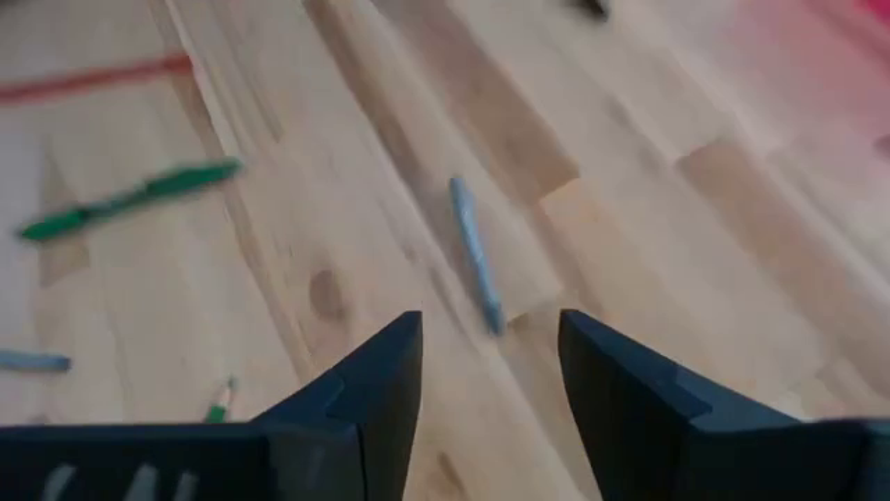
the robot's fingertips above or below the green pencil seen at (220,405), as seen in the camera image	Above.
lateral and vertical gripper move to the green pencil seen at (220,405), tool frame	13 cm left, 9 cm down.
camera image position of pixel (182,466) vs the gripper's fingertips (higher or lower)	Lower.
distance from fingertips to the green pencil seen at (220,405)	18 cm.
